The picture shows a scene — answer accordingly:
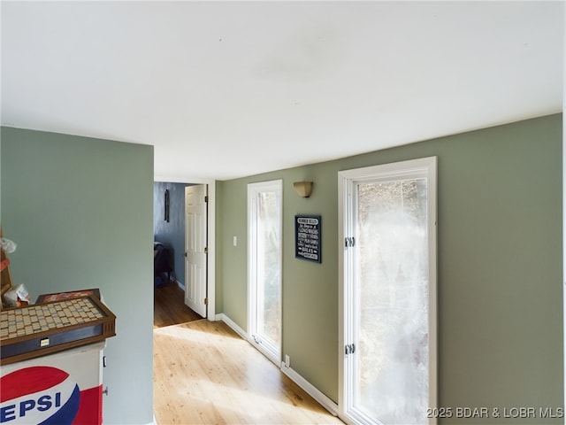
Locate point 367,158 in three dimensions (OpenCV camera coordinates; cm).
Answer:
(66, -42, 225)

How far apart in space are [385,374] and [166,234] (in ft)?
18.4

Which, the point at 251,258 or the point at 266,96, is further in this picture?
the point at 251,258

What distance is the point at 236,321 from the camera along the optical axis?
4148mm

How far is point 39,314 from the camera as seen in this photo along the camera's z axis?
1.02 metres

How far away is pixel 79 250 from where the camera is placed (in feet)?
6.21

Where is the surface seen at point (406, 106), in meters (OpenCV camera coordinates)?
(0.54, -0.46, 1.27)

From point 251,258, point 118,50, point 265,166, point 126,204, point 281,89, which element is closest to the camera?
point 118,50

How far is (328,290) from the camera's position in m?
2.61

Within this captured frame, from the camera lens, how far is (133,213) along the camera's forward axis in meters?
2.08

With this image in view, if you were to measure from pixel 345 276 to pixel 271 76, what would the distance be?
185cm

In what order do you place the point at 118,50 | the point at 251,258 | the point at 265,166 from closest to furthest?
1. the point at 118,50
2. the point at 265,166
3. the point at 251,258

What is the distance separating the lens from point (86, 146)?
1913 millimetres

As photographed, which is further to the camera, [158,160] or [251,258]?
[251,258]

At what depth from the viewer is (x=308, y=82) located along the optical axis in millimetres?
1032

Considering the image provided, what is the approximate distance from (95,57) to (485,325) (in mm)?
2100

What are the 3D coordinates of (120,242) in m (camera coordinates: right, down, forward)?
(-1.14, 0.21, 2.03)

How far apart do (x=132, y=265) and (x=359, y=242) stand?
1767mm

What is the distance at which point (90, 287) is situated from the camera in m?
1.92

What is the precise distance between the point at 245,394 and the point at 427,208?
236 cm

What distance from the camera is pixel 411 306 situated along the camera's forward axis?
2035mm

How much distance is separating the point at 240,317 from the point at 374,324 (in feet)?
7.42

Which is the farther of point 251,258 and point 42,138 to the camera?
point 251,258
